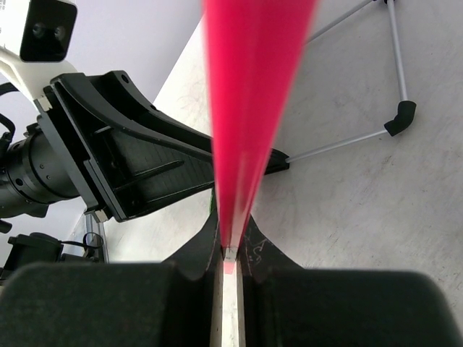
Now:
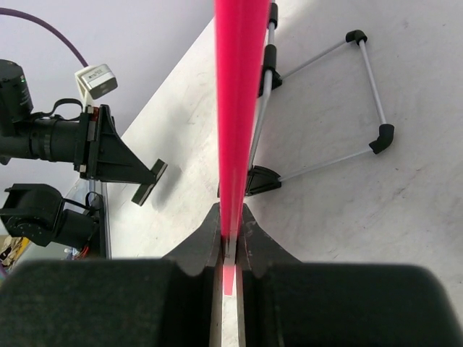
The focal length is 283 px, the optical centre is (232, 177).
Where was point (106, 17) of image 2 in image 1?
[82, 64]
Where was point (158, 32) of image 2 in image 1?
[134, 69]
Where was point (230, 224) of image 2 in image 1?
on the gripper
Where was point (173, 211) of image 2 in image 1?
[170, 234]
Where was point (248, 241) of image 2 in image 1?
on the gripper
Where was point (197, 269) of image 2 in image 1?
on the gripper
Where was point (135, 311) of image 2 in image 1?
on the gripper
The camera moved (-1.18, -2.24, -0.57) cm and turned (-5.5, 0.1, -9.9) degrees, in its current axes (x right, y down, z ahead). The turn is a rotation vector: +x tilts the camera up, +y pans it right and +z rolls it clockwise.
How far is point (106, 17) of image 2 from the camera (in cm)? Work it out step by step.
Same point in image 1: (82, 64)
Lens distortion: small
With the camera's turn undone = (82, 64) rotated by (5.5, -0.1, 9.9) degrees = (99, 5)
Parallax in y = 5 - 17 = -12 px
Pixels from centre = 5 - 177 = -172 px
Depth = (focal length * move down - pixels from centre * move ahead) / parallax = (283 * (-2.24) - (-172) * (-0.57)) / (-12) = (-633.92 - 98.04) / (-12) = -731.96 / (-12) = 61.0 cm
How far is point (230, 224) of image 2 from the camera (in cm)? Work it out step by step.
Same point in image 1: it moves with the camera, so can't triangulate
Estimated depth: about 9.3 cm
